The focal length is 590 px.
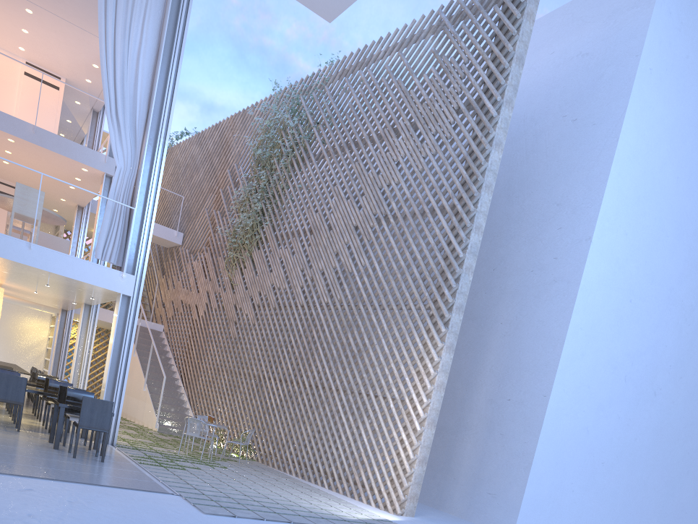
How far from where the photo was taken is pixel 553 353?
16.4ft

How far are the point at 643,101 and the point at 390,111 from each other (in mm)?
2054

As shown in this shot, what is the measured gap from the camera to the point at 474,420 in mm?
5444

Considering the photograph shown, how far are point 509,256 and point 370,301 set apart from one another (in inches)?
53.6

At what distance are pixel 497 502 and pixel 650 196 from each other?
9.37 feet

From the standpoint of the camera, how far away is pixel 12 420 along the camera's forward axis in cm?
503

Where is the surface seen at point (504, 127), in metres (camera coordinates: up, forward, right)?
(0.93, 5.20, 1.18)

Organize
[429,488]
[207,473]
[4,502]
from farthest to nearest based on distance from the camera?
[429,488]
[207,473]
[4,502]

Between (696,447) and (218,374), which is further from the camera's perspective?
(218,374)

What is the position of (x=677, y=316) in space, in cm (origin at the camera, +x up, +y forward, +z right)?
(-47, 579, 308)

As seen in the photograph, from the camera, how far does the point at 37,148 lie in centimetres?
679

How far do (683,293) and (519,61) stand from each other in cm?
254

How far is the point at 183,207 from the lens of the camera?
9745 mm

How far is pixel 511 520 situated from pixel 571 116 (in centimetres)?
345

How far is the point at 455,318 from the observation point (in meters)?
4.84

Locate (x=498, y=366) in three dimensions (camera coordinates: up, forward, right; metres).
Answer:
(-0.88, 5.46, 1.35)

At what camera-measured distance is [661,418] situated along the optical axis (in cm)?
567

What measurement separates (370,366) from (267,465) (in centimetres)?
174

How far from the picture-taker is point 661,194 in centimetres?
564

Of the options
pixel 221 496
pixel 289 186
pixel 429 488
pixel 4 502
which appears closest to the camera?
pixel 4 502

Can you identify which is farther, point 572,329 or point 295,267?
point 295,267

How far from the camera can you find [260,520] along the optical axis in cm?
307

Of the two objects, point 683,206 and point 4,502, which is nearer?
point 4,502
